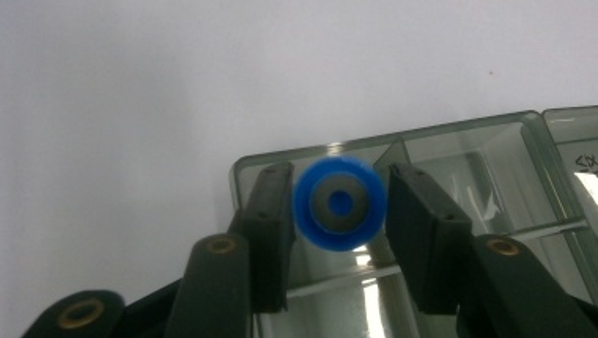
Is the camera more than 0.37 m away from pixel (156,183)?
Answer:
no
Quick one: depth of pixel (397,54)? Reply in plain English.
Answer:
Its depth is about 0.196 m.
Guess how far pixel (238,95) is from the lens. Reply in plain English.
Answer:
I'd estimate 0.178 m.
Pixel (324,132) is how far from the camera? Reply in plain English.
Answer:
It's 0.176 m away.
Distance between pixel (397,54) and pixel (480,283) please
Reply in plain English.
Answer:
~0.164 m
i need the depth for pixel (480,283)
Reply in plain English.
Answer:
Maybe 0.060 m.
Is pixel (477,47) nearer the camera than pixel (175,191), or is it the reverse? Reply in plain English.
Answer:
Pixel (175,191) is in front.
